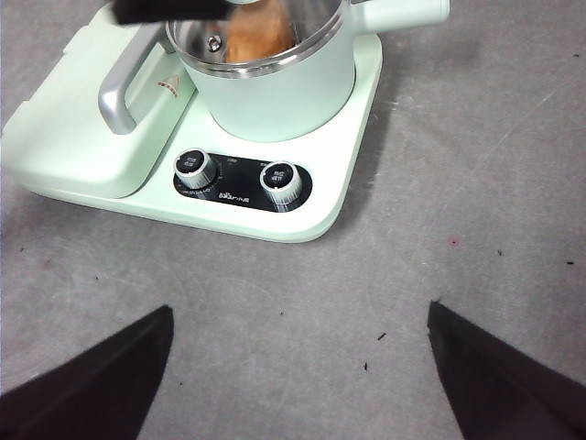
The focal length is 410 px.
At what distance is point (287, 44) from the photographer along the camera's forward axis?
0.36 metres

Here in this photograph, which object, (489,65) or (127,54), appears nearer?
(127,54)

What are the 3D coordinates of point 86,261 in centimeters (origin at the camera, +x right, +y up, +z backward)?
(-22.1, -4.4, -42.8)

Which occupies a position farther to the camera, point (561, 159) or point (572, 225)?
point (561, 159)

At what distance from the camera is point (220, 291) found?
0.38 meters

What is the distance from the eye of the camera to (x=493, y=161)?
398mm

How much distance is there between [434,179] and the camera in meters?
0.40

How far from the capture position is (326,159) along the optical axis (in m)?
0.37

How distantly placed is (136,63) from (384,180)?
0.838ft

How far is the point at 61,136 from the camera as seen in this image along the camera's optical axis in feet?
1.31

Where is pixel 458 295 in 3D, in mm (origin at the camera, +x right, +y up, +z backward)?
(130, -64, -343)

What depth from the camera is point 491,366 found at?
88 millimetres

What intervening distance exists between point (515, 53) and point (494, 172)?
0.537 feet

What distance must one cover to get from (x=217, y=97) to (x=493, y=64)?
1.011ft

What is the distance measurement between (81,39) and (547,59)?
520mm

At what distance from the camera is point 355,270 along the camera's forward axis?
37.0 cm

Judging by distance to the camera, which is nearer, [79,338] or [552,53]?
[79,338]
